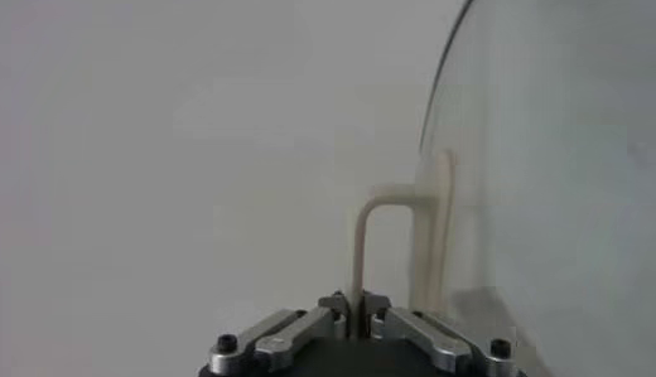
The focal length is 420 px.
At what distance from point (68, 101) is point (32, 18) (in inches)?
4.10

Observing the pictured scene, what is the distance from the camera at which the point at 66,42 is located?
477 millimetres

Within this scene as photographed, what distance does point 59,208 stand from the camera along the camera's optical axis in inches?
19.13

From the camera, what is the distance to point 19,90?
18.96 inches

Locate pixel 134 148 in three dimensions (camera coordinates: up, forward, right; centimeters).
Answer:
(4.6, 47.7, -22.1)

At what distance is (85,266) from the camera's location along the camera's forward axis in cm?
49.0

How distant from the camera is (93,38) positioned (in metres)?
0.47

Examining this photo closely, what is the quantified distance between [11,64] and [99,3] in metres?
0.12

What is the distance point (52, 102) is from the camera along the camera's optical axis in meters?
0.48

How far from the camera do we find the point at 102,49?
0.47m

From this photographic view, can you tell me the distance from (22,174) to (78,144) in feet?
0.26

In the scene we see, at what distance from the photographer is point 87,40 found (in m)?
0.47

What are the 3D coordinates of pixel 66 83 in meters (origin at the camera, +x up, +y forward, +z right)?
(0.119, 0.477, -0.298)

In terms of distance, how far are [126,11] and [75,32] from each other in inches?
2.55

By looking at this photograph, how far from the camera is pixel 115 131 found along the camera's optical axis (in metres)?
0.48

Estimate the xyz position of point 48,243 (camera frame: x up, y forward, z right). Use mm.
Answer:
(-65, 489, -329)
